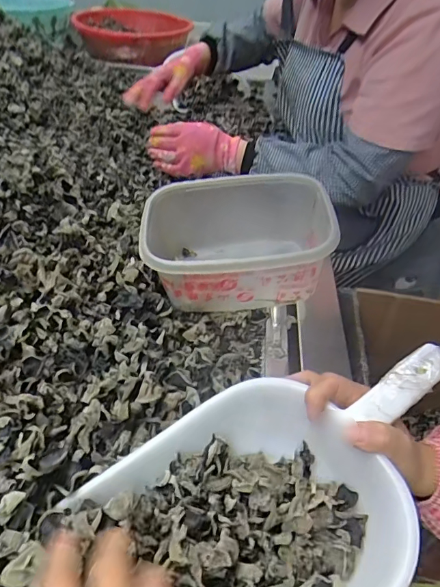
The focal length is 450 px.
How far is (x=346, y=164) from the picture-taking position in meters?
0.670

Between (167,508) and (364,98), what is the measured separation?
0.596 meters

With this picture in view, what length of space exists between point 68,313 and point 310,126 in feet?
1.939

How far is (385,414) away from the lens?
1.068ft

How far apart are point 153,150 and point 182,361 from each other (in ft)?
1.440

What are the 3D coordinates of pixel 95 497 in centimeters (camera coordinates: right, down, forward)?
(-9.2, 15.1, 33.5)

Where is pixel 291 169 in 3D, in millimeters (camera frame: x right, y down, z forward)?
(115, -200, 728)

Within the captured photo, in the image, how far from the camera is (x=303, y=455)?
1.160ft

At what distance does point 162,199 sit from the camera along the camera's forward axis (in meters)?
0.532

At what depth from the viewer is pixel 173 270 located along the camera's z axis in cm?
45.4

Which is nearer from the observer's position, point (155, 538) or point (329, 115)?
point (155, 538)

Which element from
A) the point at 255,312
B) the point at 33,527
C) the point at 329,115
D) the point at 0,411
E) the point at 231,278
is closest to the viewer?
the point at 33,527

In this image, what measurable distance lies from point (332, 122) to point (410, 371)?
0.553 meters

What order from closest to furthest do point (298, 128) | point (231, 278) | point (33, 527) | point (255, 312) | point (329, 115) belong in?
point (33, 527) < point (231, 278) < point (255, 312) < point (329, 115) < point (298, 128)

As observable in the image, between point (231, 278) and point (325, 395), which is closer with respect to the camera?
point (325, 395)

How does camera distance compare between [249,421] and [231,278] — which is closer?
[249,421]

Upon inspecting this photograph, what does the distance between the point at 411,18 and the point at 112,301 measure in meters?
0.514

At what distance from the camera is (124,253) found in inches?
20.06

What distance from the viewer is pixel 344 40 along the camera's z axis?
2.221 ft

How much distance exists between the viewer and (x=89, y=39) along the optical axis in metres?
1.250

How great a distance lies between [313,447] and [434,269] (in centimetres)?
82.6

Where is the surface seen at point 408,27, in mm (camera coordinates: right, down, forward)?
(242, -340, 578)

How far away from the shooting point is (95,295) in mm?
446
